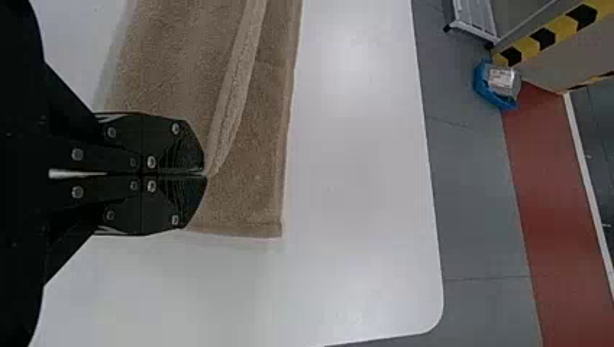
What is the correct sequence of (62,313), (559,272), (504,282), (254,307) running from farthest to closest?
1. (559,272)
2. (504,282)
3. (254,307)
4. (62,313)

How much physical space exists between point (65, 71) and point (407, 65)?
40.5cm

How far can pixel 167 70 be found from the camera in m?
0.298

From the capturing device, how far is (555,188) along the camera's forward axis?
6.788ft

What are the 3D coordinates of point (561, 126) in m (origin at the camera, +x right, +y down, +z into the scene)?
(1.857, -0.341, 2.318)

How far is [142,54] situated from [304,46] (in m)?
0.181

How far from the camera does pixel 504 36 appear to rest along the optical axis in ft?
6.593

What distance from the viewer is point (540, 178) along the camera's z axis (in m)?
2.015

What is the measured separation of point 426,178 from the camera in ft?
1.374

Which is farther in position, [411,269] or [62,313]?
[411,269]

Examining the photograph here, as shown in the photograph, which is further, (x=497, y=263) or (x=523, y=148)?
(x=523, y=148)

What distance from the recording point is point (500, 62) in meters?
2.076

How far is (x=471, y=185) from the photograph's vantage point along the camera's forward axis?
1686 millimetres

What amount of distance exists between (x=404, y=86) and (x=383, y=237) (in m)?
0.219

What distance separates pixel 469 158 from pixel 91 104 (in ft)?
5.972

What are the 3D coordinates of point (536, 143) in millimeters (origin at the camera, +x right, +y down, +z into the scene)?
(1511, -191, 2096)

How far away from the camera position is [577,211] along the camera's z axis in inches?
83.28

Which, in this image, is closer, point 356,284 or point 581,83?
point 356,284

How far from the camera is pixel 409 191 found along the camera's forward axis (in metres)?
0.401

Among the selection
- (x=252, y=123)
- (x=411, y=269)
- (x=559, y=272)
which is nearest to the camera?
(x=252, y=123)

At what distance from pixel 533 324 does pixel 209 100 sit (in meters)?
2.034

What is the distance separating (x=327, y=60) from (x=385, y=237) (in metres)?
0.230

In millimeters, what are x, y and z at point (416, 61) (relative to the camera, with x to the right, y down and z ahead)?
(156, -165, 467)
